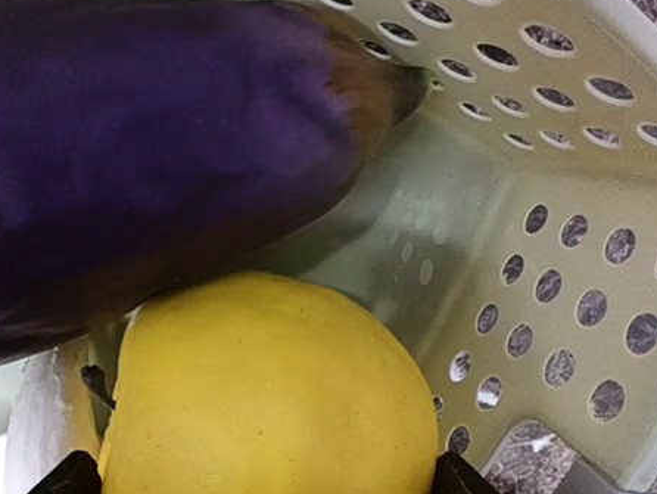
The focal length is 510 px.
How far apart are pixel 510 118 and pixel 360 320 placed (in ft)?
0.19

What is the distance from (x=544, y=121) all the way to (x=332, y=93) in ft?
0.16

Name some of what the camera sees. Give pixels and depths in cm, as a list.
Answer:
- yellow pepper (271, 440): 7.5 cm
- purple eggplant (84, 167): 6.6 cm
- basket wall (570, 241): 11.0 cm

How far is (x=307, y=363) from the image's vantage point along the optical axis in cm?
8.4

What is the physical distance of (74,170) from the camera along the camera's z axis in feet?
0.21

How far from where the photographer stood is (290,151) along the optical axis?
8.8 cm

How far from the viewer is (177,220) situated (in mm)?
79

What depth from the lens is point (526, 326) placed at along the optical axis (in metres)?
0.11

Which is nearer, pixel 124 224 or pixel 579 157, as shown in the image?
pixel 124 224

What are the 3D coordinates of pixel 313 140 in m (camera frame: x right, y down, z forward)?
(-0.003, -0.019, 0.090)

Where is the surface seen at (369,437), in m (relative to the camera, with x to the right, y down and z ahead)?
(0.008, 0.033, 0.084)

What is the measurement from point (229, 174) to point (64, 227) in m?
0.03

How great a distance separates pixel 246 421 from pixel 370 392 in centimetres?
2.4

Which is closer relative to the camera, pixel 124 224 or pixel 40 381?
pixel 124 224

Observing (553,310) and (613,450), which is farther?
(553,310)

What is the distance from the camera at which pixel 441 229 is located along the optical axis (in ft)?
0.47

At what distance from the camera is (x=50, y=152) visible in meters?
0.06

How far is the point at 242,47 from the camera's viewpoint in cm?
8.2
